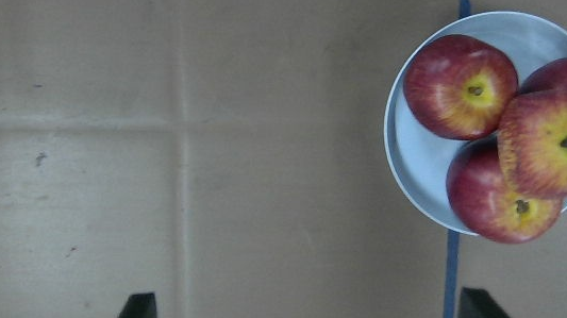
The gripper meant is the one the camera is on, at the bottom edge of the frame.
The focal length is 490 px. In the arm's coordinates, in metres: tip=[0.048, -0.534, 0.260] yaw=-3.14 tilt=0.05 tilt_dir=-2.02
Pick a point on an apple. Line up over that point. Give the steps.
Apple: at (461, 82)
Where the gripper would land: (278, 177)
Gap right in the picture: about 0.122 m
Gap up in the picture: about 0.075 m
Picture right, in the arm's axes = (cos(yaw), sin(yaw)) = (cos(-3.14), sin(-3.14)) = (-1.000, -0.002)
Picture up, in the arm's axes = (-sin(yaw), cos(yaw)) = (0.002, -1.000)
Move = gap right * picture right + gap up * picture up = 0.122 * (-1.000, -0.002) + 0.075 * (0.002, -1.000) = (-0.122, -0.075) m
Goal = tip + move = (0.048, -0.534) + (-0.122, -0.075) = (-0.074, -0.609) m
Distance to move = sqrt((-0.122)^2 + (-0.075)^2) = 0.143 m
Lined up to begin with (within 0.02 m)? 0.143 >= 0.02, so no
